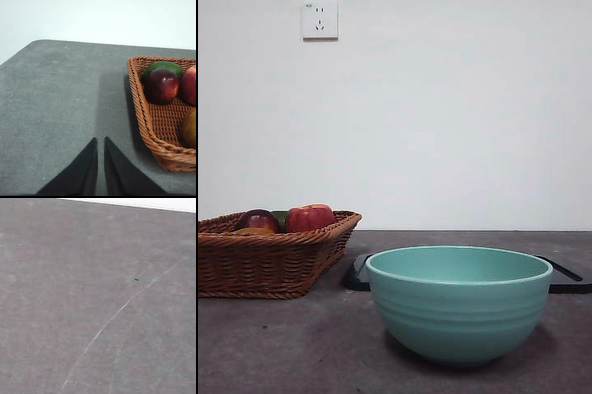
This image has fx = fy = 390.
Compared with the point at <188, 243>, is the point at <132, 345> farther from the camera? Nope.
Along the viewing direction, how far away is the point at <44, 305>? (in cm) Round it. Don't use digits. Thirty-nine centimetres.
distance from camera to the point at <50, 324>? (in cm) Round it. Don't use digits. Thirty-six centimetres.
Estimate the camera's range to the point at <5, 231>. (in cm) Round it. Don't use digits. Fifty-four centimetres.
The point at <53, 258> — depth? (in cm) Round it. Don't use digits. Forty-nine centimetres.
